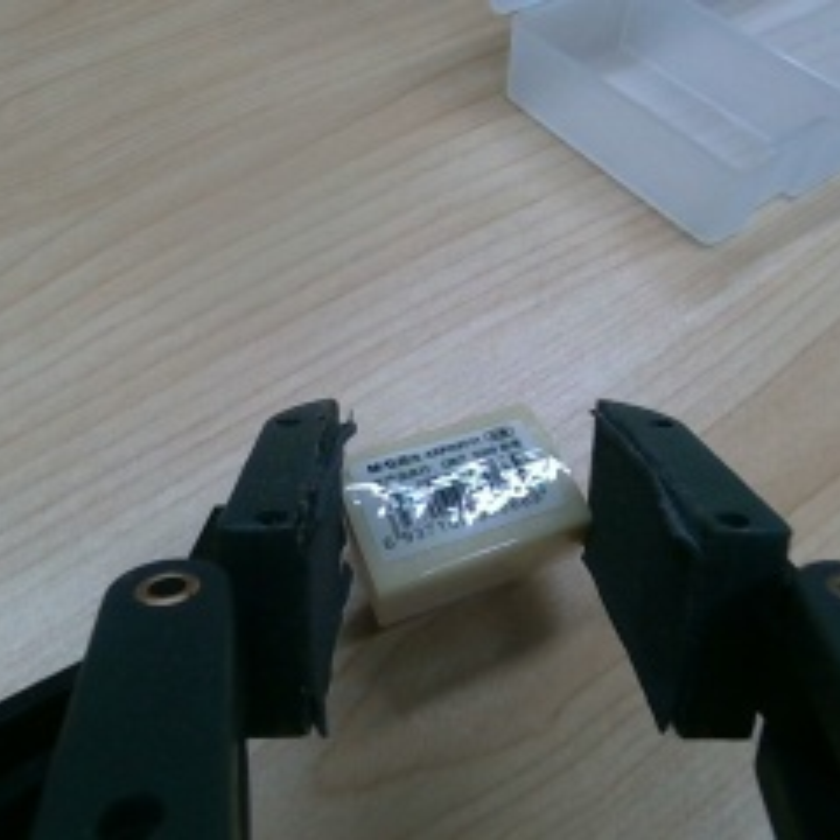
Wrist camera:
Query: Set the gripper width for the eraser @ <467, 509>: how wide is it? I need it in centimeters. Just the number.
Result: 2.8
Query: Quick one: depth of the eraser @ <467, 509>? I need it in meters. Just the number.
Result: 0.092
